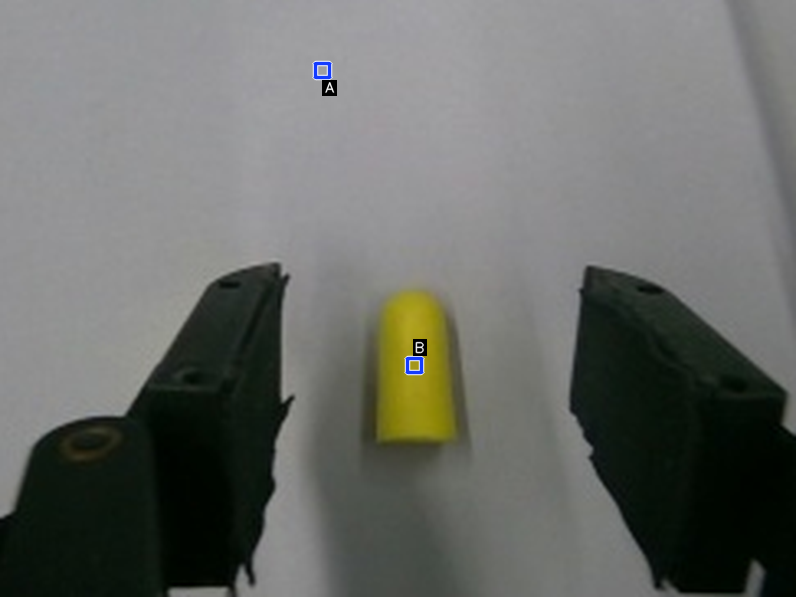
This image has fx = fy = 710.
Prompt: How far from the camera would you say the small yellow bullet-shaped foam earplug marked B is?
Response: approximately 11.4 cm

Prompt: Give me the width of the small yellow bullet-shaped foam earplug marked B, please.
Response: approximately 1.1 cm

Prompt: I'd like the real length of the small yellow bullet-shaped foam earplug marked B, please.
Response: approximately 2.4 cm

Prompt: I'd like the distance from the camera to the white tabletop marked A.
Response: approximately 13.5 cm

